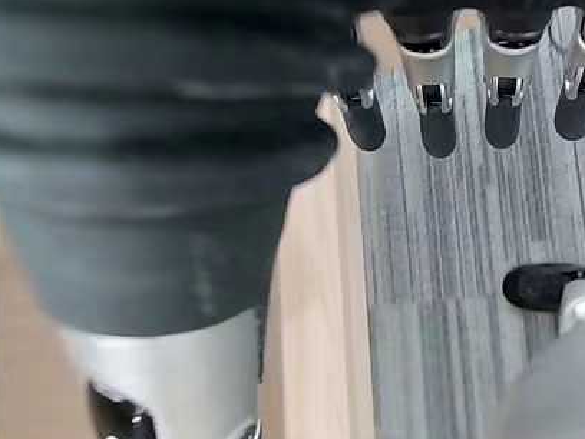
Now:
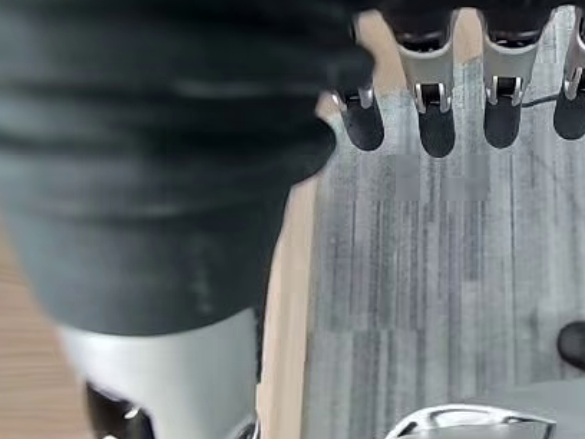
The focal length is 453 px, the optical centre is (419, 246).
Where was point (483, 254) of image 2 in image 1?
[550, 211]
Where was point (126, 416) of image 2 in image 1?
on the gripper
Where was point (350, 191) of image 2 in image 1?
[396, 160]
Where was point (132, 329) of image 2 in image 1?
on the gripper
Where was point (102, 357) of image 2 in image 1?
on the gripper
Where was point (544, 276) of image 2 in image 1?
out of view
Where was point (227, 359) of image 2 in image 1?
on the gripper
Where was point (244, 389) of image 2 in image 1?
on the gripper
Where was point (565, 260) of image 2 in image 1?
out of view
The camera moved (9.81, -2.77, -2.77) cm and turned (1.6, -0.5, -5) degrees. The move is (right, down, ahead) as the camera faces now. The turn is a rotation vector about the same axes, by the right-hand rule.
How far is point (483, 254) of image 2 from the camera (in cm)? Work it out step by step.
Same point in image 1: (550, 211)
Lens distortion: small
With the camera's turn undone = (550, 211) rotated by (-1.6, 0.5, 5) degrees = (556, 235)
Shift in x = 556 - 483 = 73 px
Pixels from centre = 556 - 419 = 137 px
Depth = (focal length * move right - pixels from centre * move ahead) / shift = (453 * 9.81 - 137 * (-2.77)) / 73 = (4443.93 - (-379.49)) / 73 = 4823.42 / 73 = 66.1 cm
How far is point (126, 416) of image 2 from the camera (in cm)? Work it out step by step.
Same point in image 1: it moves with the camera, so can't triangulate
Depth ≈ 7.6 cm
